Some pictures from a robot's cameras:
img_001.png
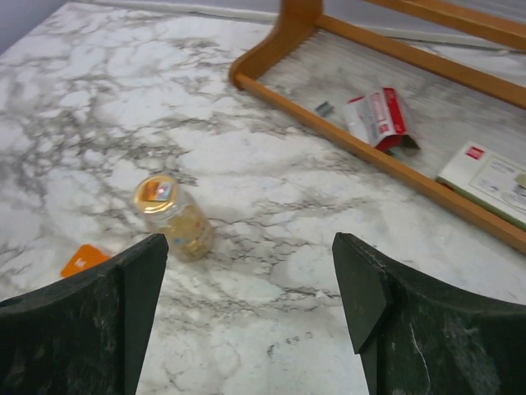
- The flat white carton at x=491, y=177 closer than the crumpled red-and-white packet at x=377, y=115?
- Yes.
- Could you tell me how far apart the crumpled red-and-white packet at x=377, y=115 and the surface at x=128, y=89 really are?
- About 14.9 inches.
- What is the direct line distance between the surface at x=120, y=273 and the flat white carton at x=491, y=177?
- About 12.4 inches.
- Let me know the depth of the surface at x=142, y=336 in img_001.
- About 4.6 inches.
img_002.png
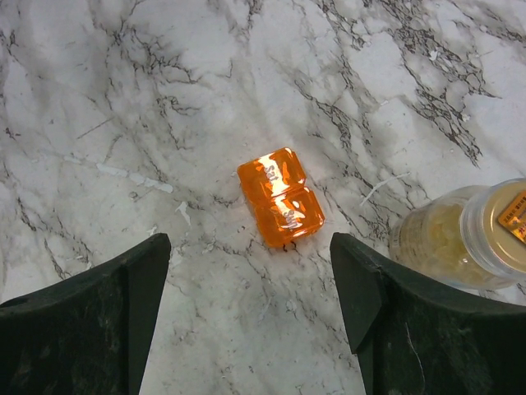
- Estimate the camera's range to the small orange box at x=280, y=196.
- About 8.0 inches.
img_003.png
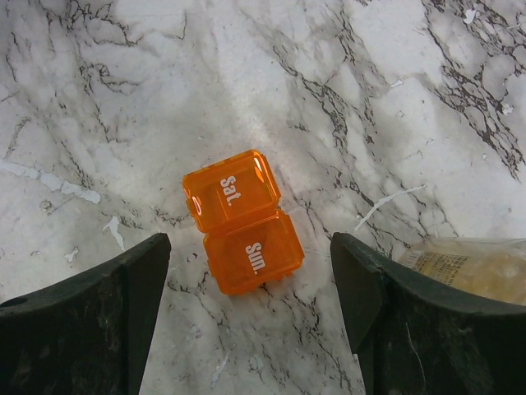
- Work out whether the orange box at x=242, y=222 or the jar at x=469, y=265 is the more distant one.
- The orange box.
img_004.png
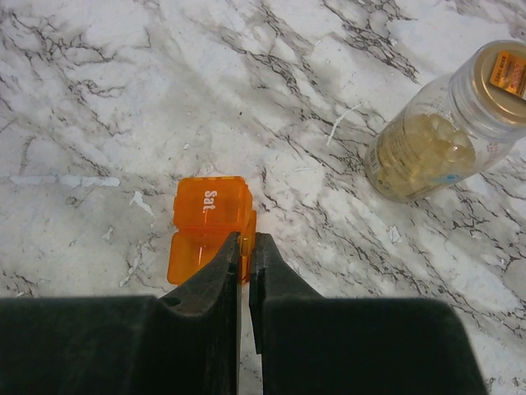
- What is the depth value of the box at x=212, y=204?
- About 6.7 inches.
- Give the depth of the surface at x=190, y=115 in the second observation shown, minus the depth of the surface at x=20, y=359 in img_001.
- 7.3 inches.
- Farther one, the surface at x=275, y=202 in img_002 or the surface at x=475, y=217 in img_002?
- The surface at x=275, y=202 in img_002.
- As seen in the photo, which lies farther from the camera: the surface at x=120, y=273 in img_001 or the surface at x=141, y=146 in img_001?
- The surface at x=141, y=146 in img_001.
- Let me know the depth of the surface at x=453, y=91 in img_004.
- About 5.2 inches.
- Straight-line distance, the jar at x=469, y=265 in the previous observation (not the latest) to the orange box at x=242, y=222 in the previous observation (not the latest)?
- About 3.4 inches.
